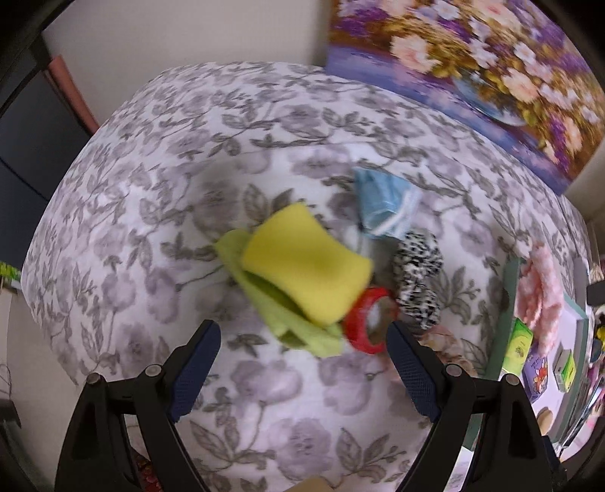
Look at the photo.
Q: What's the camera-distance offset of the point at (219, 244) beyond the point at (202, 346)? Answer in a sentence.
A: The point at (219, 244) sits deeper in the scene than the point at (202, 346), by 5 inches.
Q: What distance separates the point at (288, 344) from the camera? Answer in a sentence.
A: The z-distance from the camera to the point at (288, 344) is 8 inches.
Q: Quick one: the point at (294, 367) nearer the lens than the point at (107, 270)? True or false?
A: True.
